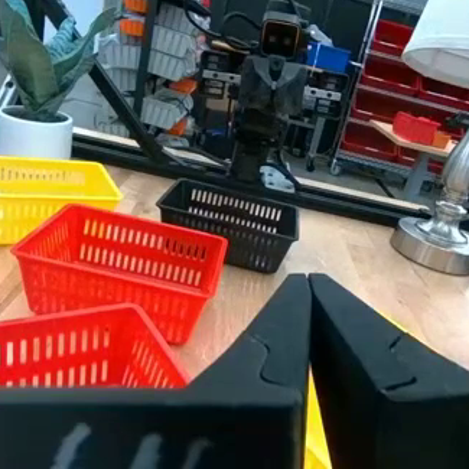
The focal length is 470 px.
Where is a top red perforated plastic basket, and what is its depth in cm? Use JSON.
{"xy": [103, 257], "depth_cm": 44.1}
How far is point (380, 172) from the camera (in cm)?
460.2
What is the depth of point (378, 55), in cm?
416.6
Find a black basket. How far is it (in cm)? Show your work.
Pixel: (247, 230)
Opposite edges: (160, 209), (292, 242)
Apparent span = √((292 - 160)² + (242 - 209)²) = 136 px
Actual span ≈ 14.1 cm
Depth = focal length × actual span / apparent span = 470 × 14.1 / 136 = 48.7 cm
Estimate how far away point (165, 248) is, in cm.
44.1
